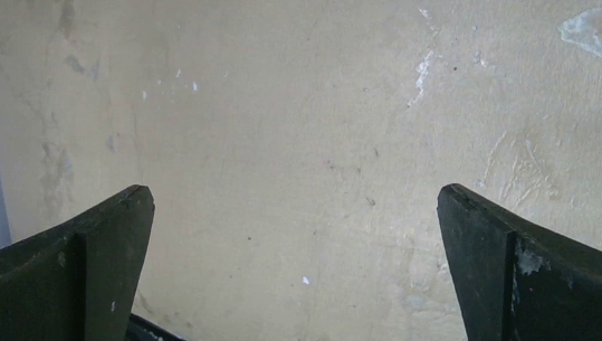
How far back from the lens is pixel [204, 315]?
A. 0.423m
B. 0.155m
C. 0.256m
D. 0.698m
A
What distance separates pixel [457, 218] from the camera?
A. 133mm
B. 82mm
A
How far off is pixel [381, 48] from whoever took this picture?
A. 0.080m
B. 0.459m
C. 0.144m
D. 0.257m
D
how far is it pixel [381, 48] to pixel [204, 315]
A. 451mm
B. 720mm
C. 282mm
C
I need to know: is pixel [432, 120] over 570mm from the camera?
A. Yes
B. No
B
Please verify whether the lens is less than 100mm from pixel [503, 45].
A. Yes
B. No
B
